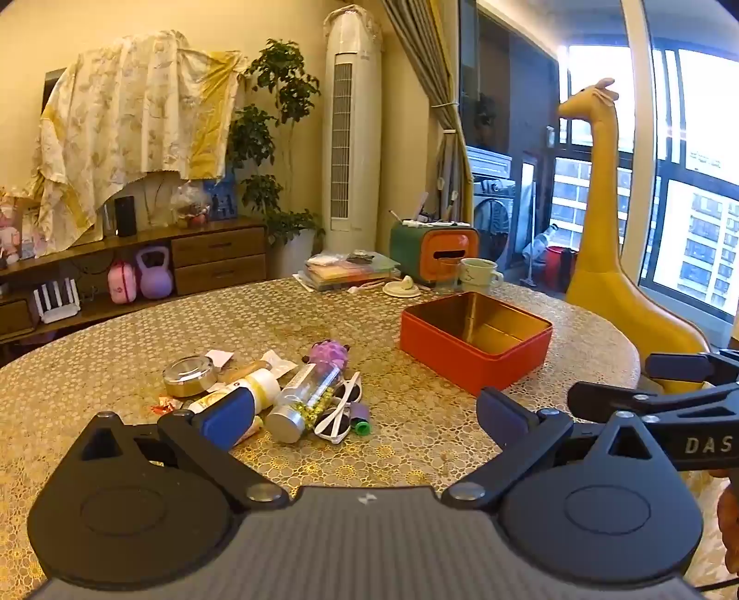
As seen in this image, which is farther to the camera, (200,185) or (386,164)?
(386,164)

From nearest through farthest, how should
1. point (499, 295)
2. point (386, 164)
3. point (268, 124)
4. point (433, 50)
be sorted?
point (499, 295) → point (433, 50) → point (268, 124) → point (386, 164)

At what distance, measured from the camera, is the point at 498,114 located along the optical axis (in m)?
2.151

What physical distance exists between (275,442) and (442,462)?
174mm

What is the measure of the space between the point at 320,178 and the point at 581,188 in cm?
225.4

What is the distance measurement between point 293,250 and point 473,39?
7.025 ft

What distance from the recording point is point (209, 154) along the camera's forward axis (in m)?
1.574

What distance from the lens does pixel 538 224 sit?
108.25 inches

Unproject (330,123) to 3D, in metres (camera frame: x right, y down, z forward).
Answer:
(-0.198, -1.025, 1.731)

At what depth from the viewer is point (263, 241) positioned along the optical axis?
1725mm

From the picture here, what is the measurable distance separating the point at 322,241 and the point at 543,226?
80.29 inches

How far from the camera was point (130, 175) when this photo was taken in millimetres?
1371

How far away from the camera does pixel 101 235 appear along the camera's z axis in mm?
1401

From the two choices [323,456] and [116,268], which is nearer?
[323,456]

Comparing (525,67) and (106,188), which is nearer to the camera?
(106,188)

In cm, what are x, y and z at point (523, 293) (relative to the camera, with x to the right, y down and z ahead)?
(39.5, -3.5, 80.4)

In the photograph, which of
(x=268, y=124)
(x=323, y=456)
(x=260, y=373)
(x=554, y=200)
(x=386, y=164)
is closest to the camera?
(x=323, y=456)

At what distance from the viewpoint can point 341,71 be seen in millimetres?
1596

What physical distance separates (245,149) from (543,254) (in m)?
2.395

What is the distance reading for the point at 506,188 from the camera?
2233mm

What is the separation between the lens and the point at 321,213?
2.016m

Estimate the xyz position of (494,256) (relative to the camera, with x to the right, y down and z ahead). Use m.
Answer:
(0.910, -0.359, 2.313)

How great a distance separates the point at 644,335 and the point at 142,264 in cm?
209.5
